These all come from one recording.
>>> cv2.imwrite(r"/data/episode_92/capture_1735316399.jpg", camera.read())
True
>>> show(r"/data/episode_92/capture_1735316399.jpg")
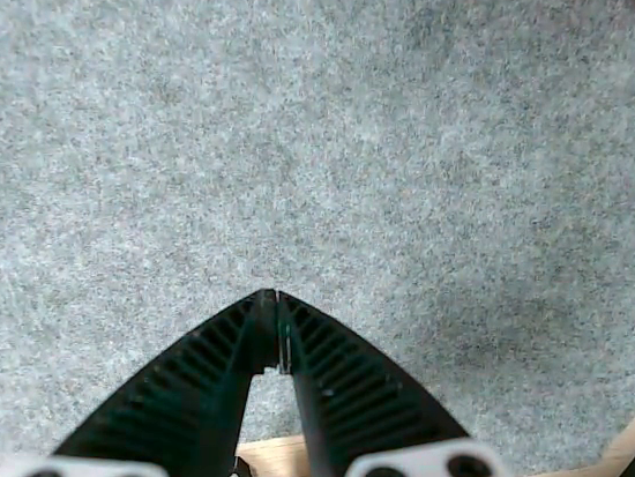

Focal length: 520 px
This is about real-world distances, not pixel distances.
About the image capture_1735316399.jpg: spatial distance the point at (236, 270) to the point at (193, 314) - 3 cm
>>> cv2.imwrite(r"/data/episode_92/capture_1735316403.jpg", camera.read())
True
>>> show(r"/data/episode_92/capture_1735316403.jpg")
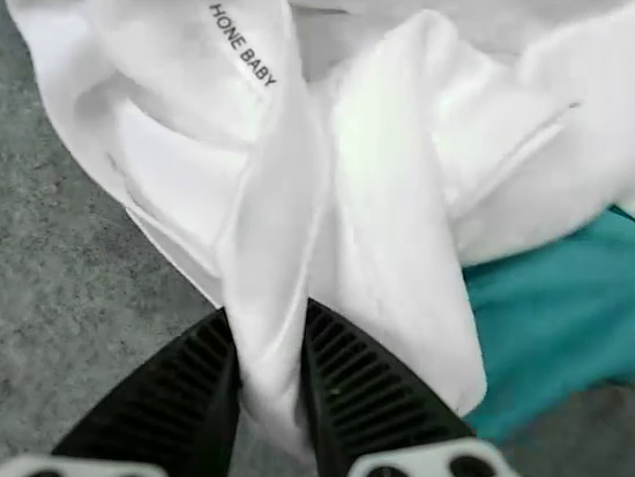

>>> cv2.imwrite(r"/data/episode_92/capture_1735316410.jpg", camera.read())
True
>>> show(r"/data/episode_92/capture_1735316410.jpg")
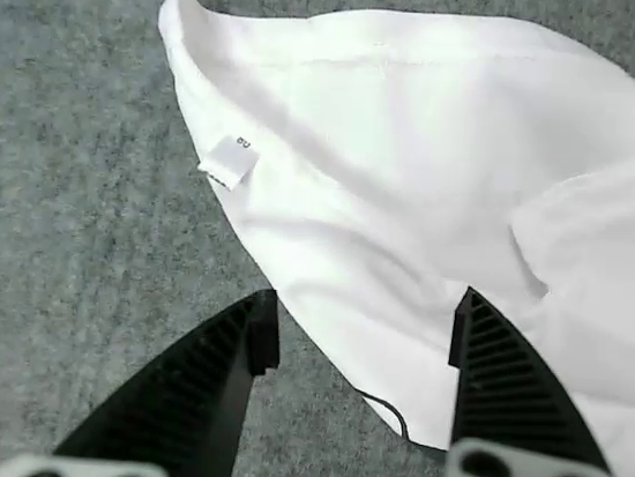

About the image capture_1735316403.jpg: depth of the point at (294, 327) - 12 cm
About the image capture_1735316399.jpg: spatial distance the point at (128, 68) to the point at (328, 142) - 8 cm
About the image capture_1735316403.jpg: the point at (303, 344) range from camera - 12 cm
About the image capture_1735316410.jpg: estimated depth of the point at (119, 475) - 7 cm
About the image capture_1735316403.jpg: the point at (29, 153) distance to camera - 19 cm
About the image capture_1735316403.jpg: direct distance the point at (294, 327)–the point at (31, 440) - 14 cm
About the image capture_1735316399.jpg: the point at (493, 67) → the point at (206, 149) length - 11 cm
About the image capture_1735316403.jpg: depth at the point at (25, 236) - 19 cm
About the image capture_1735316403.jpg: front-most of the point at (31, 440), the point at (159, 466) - the point at (159, 466)
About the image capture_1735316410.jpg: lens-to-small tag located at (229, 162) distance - 18 cm
